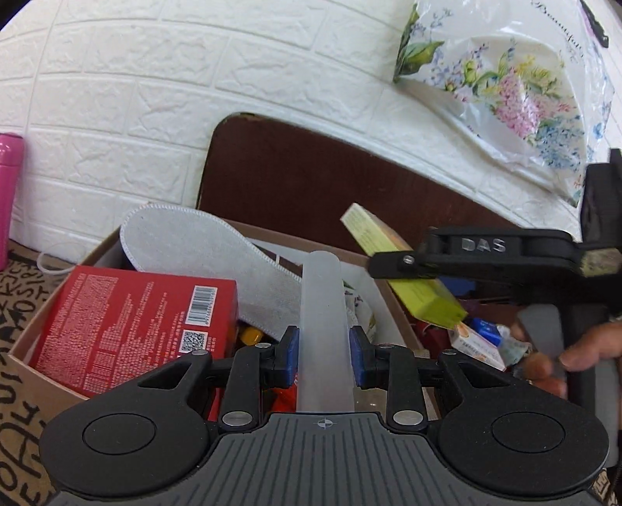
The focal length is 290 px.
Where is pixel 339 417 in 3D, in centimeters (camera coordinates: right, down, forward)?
(0.4, 3.6, 6.2)

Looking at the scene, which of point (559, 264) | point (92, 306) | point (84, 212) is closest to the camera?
point (559, 264)

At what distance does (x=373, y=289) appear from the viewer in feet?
1.165

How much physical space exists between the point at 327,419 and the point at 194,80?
35.4cm

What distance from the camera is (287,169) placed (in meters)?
0.325

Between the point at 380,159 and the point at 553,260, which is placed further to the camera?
the point at 380,159

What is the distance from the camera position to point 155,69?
24.4 centimetres

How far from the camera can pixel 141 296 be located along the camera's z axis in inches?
6.35

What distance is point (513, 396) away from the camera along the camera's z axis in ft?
0.198

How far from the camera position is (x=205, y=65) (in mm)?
258

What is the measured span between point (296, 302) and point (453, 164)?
30.4 cm

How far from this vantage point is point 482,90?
11.58 inches

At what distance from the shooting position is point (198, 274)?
211mm

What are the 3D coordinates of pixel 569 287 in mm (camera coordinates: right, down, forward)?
(134, 13, 114)

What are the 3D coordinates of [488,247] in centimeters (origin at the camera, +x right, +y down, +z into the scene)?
(8.0, -0.8, 12.4)

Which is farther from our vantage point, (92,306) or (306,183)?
(306,183)

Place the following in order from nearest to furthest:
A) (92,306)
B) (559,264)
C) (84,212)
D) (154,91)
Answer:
(559,264) → (92,306) → (154,91) → (84,212)

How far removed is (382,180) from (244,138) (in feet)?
0.570

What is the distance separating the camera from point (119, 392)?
0.061 m

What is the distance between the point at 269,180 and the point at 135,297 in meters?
0.214

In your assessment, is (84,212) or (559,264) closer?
(559,264)

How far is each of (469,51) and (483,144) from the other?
148mm

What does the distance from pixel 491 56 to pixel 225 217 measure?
1.291 feet
